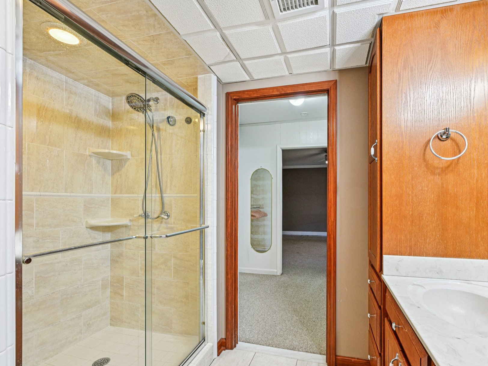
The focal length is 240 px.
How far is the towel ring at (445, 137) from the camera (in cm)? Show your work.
Edge pixels: (429, 143), (467, 143)
Real size ~ 18.5 cm
Size in pixels = 467 - 429 = 38 px
Depth = focal length * real size / size in pixels = 240 * 18.5 / 38 = 116.8 cm
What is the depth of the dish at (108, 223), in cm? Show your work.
Edge pixels: (85, 223), (131, 221)
Real size ~ 43.1 cm
Size in pixels = sqrt((131 - 85)**2 + (223 - 221)**2) = 46 px
Depth = focal length * real size / size in pixels = 240 * 43.1 / 46 = 224.9 cm
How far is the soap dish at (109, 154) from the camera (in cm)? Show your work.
Edge pixels: (88, 152), (130, 156)
Real size ~ 40.5 cm
Size in pixels = sqrt((130 - 88)**2 + (156 - 152)**2) = 42 px
Depth = focal length * real size / size in pixels = 240 * 40.5 / 42 = 231.4 cm
